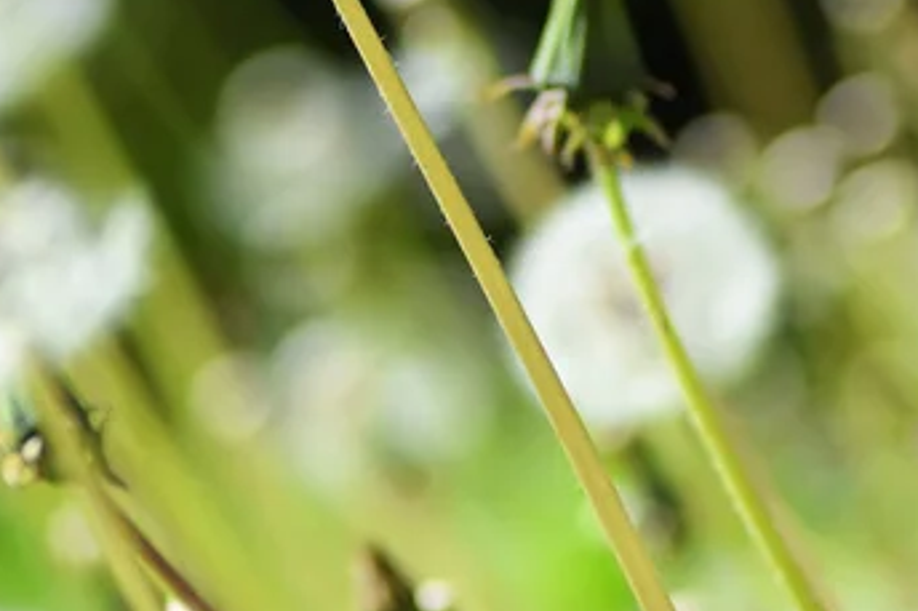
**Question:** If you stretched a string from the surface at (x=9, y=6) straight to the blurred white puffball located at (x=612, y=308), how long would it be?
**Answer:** About 22.1 cm.

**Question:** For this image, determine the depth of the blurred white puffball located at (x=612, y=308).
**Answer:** About 54.9 cm.

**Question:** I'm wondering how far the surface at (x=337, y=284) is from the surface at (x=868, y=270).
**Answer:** About 13.1 cm.

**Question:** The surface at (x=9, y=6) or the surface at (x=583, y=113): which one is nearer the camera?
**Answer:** The surface at (x=583, y=113).

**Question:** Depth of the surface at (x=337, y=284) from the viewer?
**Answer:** About 75.8 cm.

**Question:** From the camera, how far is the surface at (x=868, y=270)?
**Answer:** About 68.0 cm.

